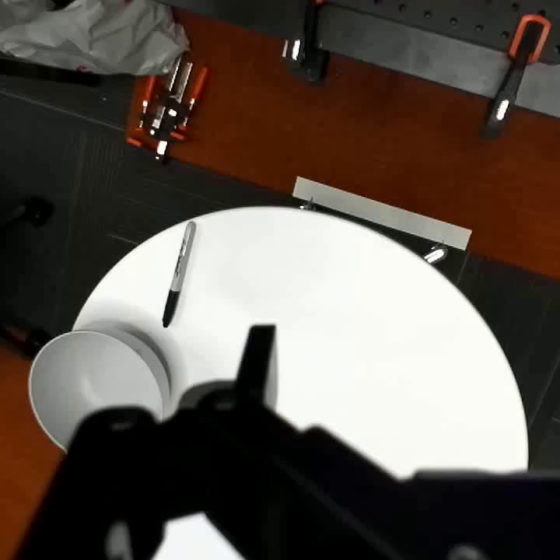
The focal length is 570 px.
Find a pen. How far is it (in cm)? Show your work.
Pixel: (190, 226)
Edge pixels: (165, 326), (193, 222)
Size in the image = sqrt((193 - 165)**2 + (326 - 222)**2) = 108 px
Physical size ~ 13.7 cm
Distance = focal length * physical size / size in the image = 570 * 13.7 / 108 = 72.3 cm
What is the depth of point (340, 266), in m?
0.660
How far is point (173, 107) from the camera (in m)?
1.360
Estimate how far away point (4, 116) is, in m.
1.446
